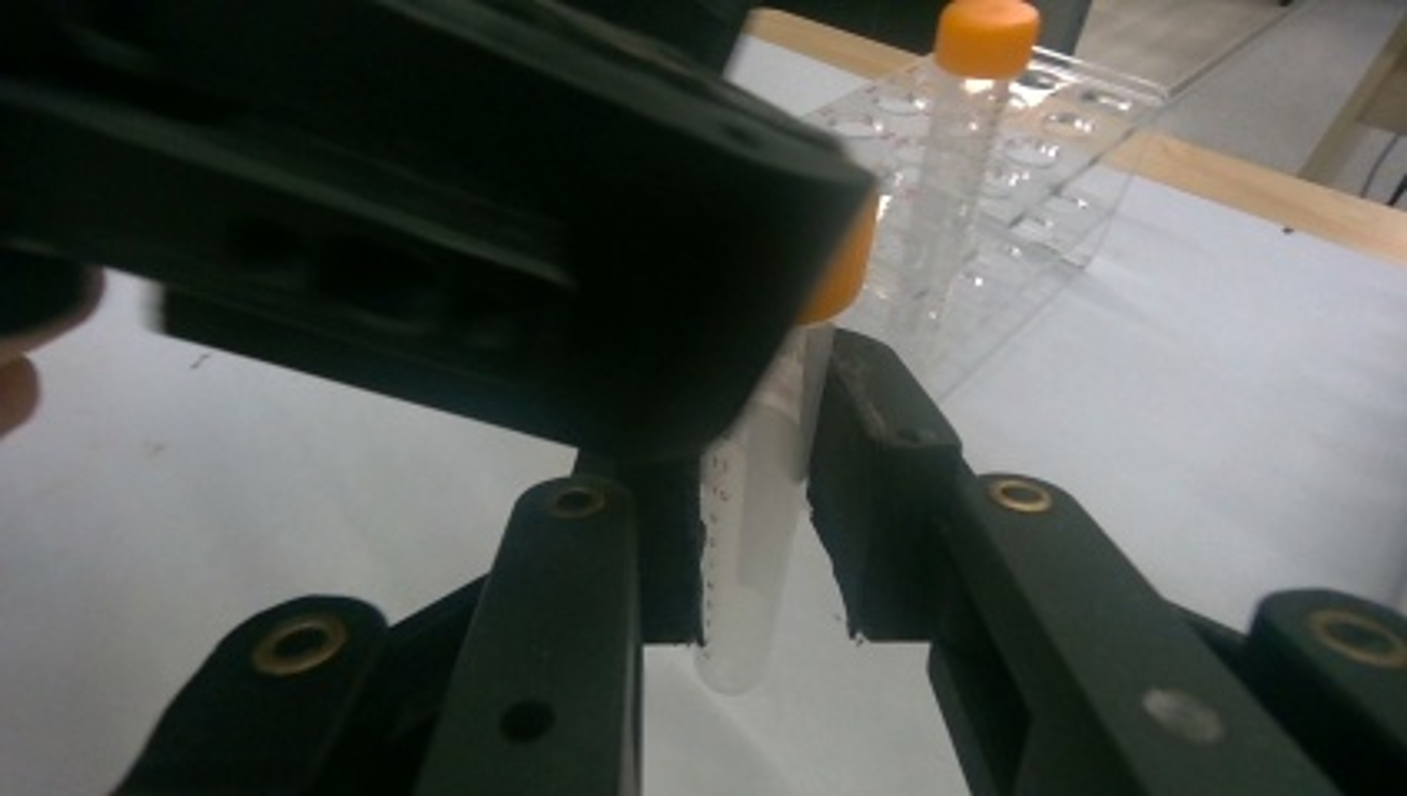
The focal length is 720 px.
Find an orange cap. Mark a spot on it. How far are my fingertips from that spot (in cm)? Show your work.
Where the fingertips would meet: pixel (760, 439), depth: about 11.2 cm
Orange cap: pixel (963, 51), depth: about 15.7 cm
Forward = object depth - fingertip depth = 15.7 - 11.2 = 4.5 cm
Right of the fingertips: about 4.8 cm
Down from the fingertips: about -8.2 cm
Straight-line distance = sqrt(forward^2 + right^2 + down^2) = sqrt(4.5^2 + 4.8^2 + (-8.2)^2) = 10.5 cm
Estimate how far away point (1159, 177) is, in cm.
38.6
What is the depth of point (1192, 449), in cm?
22.9
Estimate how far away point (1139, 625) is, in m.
0.06
